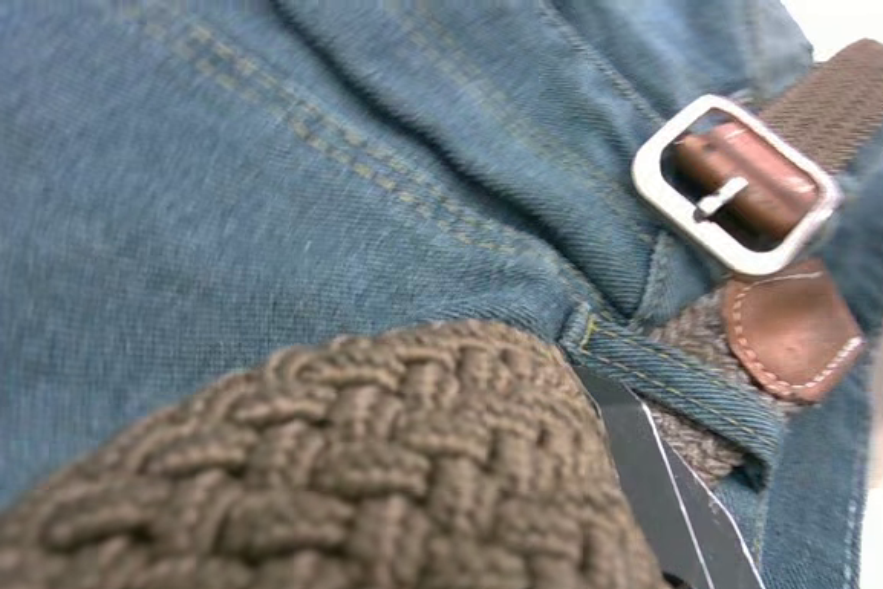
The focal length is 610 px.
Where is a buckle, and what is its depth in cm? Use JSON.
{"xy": [759, 179], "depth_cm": 11.6}
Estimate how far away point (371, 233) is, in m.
0.098
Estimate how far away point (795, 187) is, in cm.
11.6
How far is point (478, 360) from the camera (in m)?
0.063
